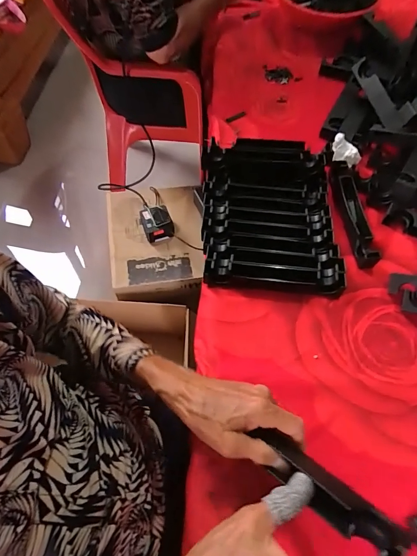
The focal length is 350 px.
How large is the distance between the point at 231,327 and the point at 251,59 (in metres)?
0.69

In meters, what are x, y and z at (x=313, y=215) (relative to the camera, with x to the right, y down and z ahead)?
(0.167, -0.100, 0.561)

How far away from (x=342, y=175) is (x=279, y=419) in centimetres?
43.9

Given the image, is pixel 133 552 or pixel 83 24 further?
pixel 83 24

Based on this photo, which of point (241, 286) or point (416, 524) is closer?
point (416, 524)

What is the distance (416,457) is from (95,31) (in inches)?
36.01

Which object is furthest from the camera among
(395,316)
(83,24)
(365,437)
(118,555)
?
(83,24)

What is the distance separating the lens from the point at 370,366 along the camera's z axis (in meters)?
0.45

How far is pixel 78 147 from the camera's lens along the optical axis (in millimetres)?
1573

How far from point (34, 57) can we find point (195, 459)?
4.793ft

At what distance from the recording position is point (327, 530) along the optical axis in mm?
347

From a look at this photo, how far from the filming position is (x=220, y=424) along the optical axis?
32.7 centimetres

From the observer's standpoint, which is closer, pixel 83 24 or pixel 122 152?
pixel 83 24

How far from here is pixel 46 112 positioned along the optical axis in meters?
1.53

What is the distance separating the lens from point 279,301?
0.50 metres

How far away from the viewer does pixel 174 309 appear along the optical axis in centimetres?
83.5

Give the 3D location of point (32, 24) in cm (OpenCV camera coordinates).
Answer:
(-60.5, -86.8, 120.3)

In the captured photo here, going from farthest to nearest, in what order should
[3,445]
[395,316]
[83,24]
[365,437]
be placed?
[83,24]
[395,316]
[365,437]
[3,445]

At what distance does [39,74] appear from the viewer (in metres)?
1.32

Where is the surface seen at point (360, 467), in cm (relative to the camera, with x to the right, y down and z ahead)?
(16.8, 21.0, 38.7)

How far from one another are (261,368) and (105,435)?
20.2 cm

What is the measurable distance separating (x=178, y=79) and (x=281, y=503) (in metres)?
0.79

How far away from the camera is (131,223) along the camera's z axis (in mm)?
946
